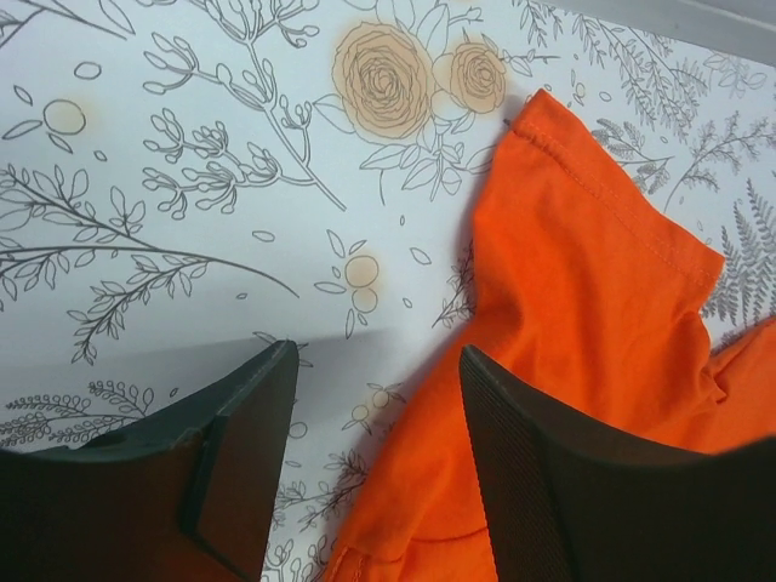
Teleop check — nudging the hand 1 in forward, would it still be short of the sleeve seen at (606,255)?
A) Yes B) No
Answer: A) Yes
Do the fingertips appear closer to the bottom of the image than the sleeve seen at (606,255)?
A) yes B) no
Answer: A) yes
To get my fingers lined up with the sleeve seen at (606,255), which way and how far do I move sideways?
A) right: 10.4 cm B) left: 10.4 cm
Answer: A) right: 10.4 cm
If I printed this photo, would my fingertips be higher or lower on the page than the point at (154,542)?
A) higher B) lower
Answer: A) higher
